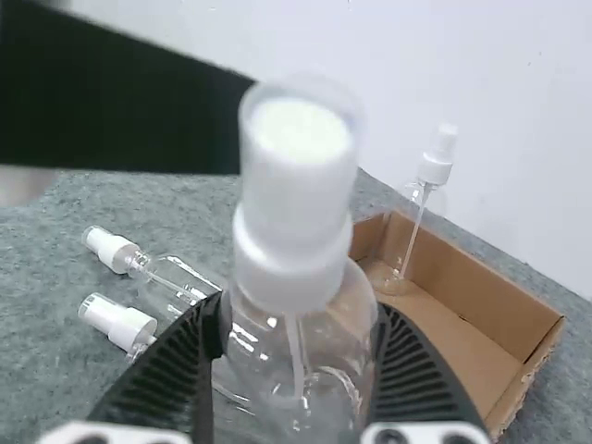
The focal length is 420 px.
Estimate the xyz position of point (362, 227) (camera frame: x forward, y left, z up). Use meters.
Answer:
(0.358, -0.049, -0.004)

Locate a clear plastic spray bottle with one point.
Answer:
[298,325]

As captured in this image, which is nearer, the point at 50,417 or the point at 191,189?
the point at 50,417

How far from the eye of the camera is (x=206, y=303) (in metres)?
0.116

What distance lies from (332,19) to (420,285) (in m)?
0.363

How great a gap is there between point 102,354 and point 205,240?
14.2 centimetres

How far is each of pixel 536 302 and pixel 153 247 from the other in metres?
0.305

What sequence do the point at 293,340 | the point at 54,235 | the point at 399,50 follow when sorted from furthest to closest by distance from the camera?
1. the point at 399,50
2. the point at 54,235
3. the point at 293,340

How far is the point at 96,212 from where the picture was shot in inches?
14.61

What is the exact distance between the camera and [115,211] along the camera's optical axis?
0.379 metres

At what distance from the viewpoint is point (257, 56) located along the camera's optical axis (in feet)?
2.098

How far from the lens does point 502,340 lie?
338mm

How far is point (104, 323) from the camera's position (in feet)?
0.852

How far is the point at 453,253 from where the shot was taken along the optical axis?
1.130 ft

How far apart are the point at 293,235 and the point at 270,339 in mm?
32

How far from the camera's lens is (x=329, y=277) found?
0.350 ft

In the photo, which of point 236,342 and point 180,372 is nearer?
point 180,372

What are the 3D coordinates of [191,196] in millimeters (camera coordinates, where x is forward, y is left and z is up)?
(436, 118, 27)
